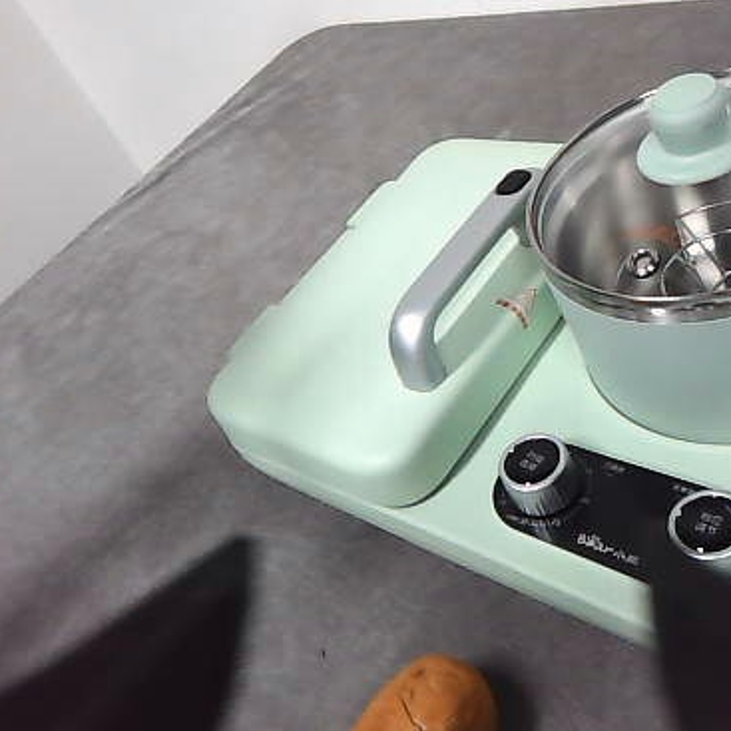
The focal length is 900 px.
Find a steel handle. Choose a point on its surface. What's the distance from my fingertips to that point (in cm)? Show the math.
Where the fingertips would meet: pixel (449, 561), depth ≈ 12.3 cm
Steel handle: pixel (415, 353), depth ≈ 42.7 cm
Ahead = object depth - fingertip depth = 42.7 - 12.3 = 30.4 cm
Right of the fingertips ≈ -1.4 cm
Down from the fingertips ≈ -2.6 cm
Distance = sqrt(ahead^2 + right^2 + down^2) = sqrt(30.4^2 + (-1.4)^2 + (-2.6)^2) = 30.5 cm
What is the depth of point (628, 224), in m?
0.398
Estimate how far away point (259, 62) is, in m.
1.205
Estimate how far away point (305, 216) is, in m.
0.786
